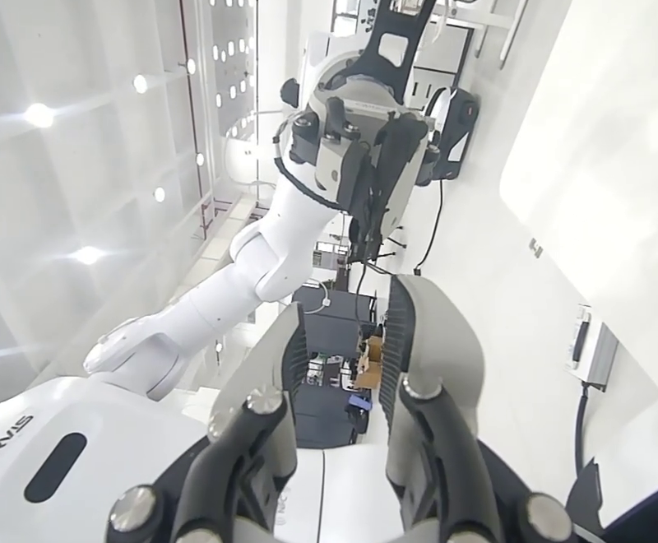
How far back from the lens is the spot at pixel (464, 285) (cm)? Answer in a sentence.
Along the camera's viewing axis, the spot at pixel (464, 285) is 253.0 cm out.
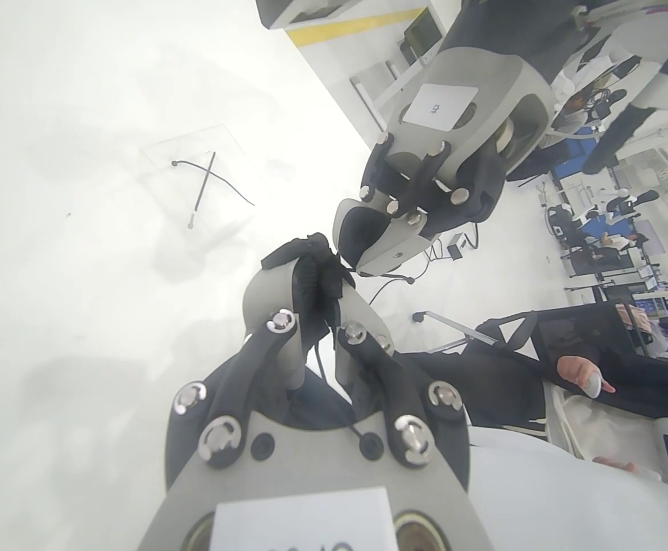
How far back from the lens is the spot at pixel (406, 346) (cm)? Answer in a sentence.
Along the camera's viewing axis, the spot at pixel (406, 346) is 145.3 cm out.
